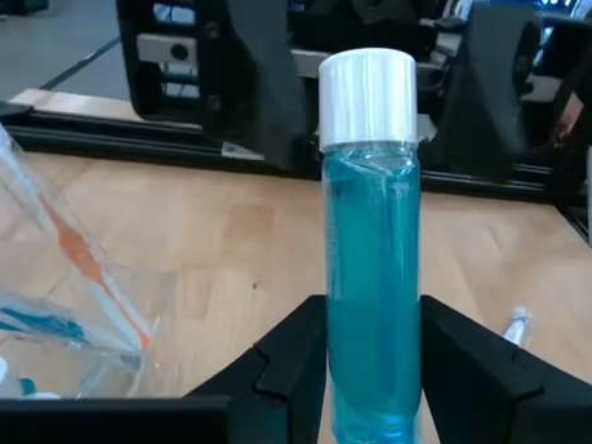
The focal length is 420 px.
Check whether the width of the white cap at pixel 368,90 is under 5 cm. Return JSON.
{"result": true}

